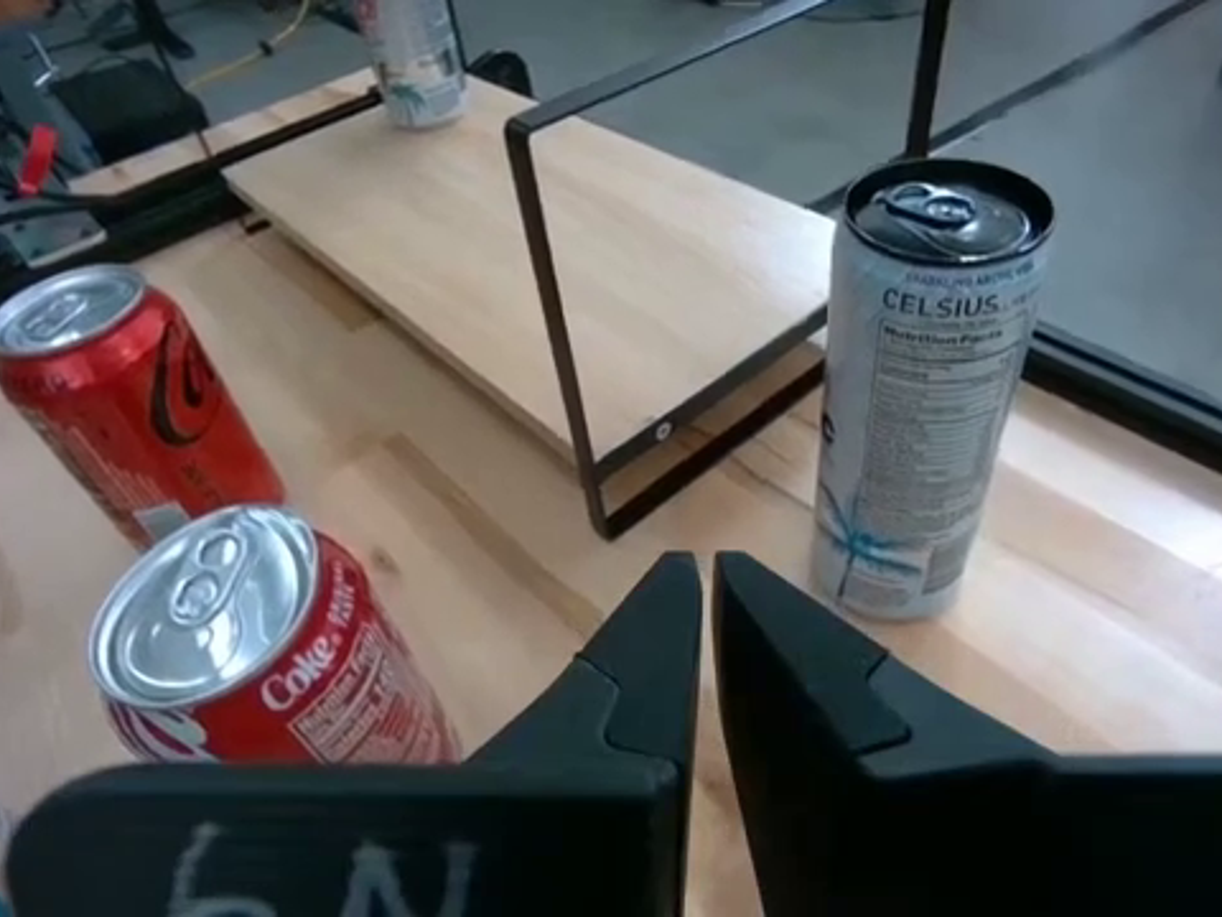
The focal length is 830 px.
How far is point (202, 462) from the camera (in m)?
0.328
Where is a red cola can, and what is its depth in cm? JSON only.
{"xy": [250, 658], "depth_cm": 18.2}
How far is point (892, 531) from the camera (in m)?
0.269
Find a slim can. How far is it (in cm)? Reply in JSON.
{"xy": [945, 217], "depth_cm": 21.4}
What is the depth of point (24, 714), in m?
0.320
